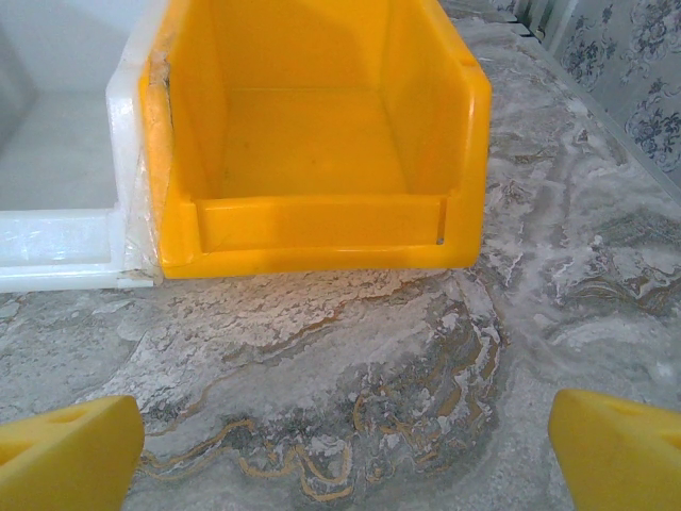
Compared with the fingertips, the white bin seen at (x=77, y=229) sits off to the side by 94 mm to the left.
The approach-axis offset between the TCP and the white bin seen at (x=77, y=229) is 66 mm.
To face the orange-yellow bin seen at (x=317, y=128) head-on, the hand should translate 15 mm to the left and 34 mm up.
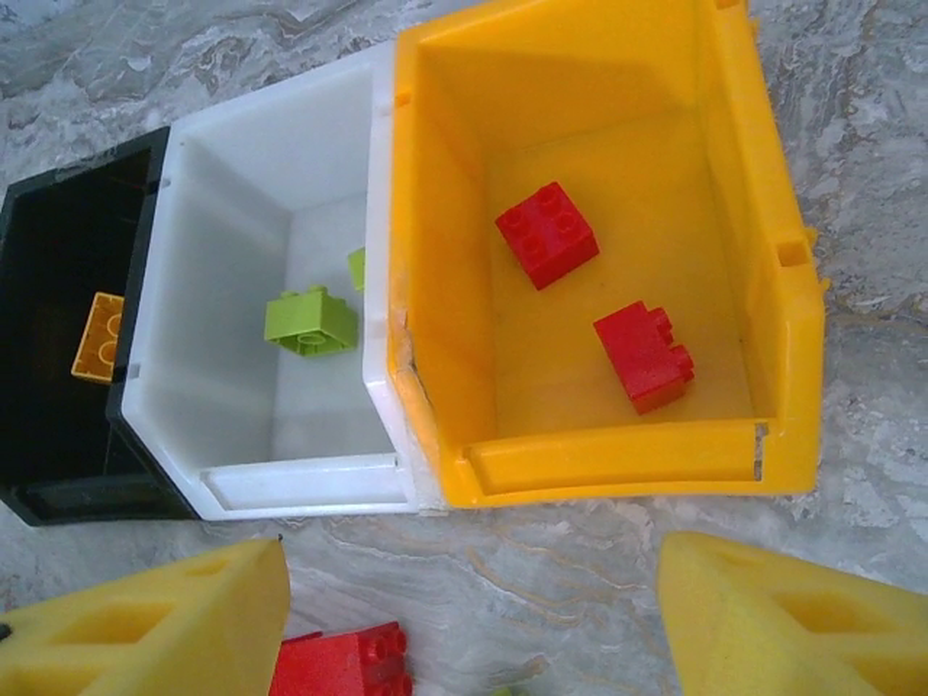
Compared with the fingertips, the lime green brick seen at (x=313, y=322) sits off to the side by 69 mm to the left.
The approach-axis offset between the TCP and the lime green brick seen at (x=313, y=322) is 167 mm.
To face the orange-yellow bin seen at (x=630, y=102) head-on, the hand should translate 72 mm to the right and 64 mm up.
